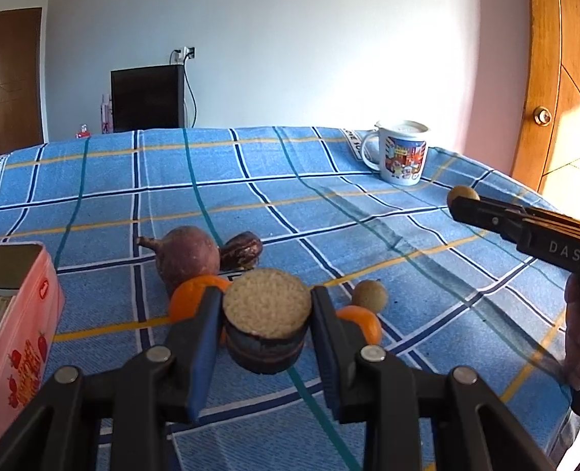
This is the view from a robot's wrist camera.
Between point column 113, row 12 and point column 45, row 171, which is at greater depth? point column 113, row 12
How far does point column 526, row 259 lie from the point of view of this shot (cm)? 30 centimeters
Distance of point column 352, row 11 from the lens (cm)? 102 centimeters
Which one's nearer, point column 138, row 230 or point column 303, row 396? point column 303, row 396
distance camera point column 323, row 113
Report lengths in cm. 130 centimeters
Find the distance between point column 352, row 11 and point column 526, row 259. Report lengths in cm. 119 centimeters
